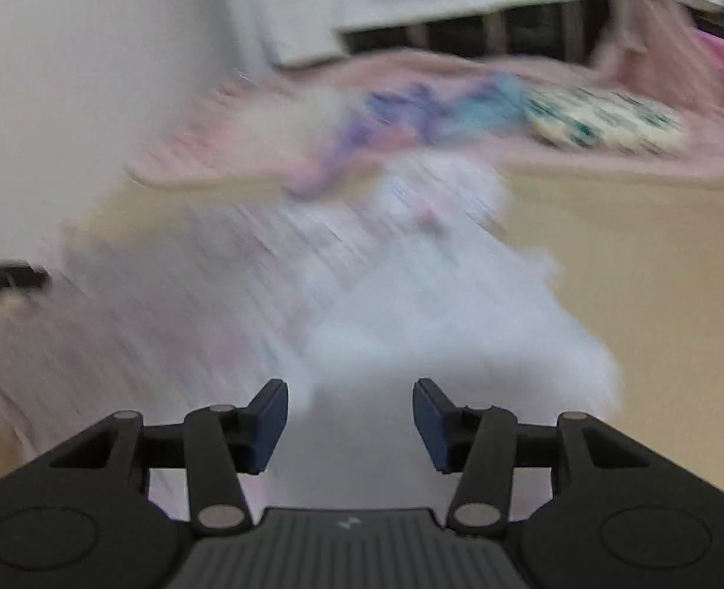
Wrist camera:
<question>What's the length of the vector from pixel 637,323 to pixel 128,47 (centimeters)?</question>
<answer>About 73.4 centimeters</answer>
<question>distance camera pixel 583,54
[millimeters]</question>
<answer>About 568 millimeters</answer>
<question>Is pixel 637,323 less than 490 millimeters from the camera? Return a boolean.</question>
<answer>True</answer>
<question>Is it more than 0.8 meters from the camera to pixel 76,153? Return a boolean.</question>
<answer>False</answer>
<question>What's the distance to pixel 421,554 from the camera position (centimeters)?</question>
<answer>About 4.9 centimeters</answer>
